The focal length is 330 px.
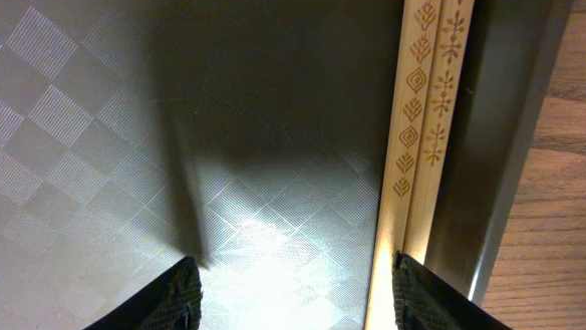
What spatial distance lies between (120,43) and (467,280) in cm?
11.8

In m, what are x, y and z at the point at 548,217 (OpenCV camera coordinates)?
(0.084, 0.017, 0.107)

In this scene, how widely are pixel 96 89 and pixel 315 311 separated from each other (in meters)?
0.097

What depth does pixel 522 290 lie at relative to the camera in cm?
11.8

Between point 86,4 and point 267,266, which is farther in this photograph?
point 267,266

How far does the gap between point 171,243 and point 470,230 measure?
9.1cm

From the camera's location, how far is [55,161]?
9.0cm

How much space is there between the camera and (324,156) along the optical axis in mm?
93

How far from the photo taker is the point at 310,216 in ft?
0.326

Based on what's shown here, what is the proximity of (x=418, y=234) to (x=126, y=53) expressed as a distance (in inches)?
3.78

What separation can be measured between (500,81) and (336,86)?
41 mm

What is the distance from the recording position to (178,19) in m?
0.078

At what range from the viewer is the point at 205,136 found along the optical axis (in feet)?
0.292

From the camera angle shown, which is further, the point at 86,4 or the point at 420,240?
the point at 420,240

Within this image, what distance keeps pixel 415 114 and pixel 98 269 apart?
4.24 inches

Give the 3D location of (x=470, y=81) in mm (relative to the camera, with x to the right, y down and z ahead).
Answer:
(46, -22, 85)

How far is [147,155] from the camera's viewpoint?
0.090m

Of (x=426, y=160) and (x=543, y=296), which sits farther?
(x=543, y=296)

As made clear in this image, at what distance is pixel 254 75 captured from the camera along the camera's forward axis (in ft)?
0.275

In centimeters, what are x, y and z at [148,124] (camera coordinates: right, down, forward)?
(-3.9, -1.1, 8.7)

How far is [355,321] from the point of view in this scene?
0.381 ft
